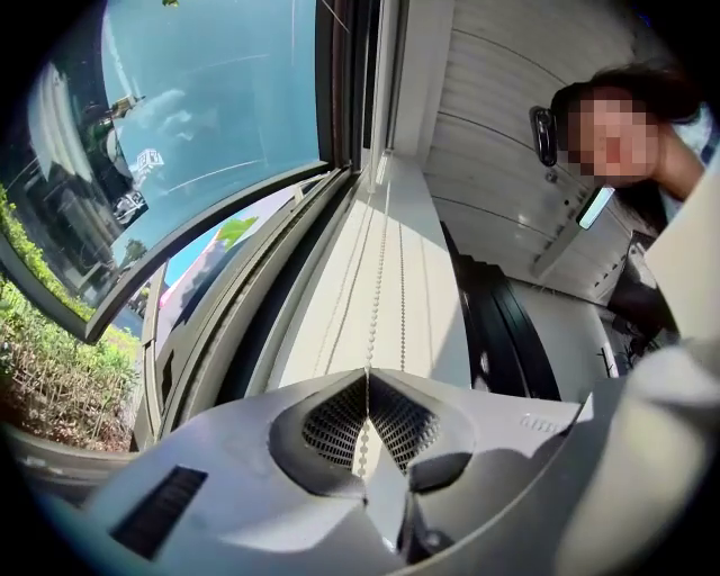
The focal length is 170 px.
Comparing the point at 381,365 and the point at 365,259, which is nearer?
the point at 381,365

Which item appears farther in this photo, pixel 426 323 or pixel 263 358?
pixel 426 323

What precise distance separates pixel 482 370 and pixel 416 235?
0.298 metres

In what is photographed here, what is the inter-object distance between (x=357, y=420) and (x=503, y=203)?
2081mm

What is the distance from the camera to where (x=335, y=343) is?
20.7 centimetres

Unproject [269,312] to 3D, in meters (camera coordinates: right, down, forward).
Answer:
(-0.114, 0.030, 0.190)

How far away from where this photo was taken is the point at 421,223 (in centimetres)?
39.6

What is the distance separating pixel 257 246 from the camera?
0.711ft

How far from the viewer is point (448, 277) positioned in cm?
28.8

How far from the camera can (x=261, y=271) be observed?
0.607ft

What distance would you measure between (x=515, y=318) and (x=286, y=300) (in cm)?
65.5

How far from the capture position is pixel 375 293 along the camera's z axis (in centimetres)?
25.8

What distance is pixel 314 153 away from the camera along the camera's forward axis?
45.8cm

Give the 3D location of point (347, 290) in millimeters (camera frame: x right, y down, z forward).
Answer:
(-25, 5, 257)

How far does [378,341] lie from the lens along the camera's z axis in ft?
0.694

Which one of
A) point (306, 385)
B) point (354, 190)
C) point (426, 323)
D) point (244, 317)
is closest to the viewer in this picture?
point (306, 385)

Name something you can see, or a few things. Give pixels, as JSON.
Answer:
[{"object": "chain", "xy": [378, 281]}]

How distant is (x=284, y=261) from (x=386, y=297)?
0.159 m
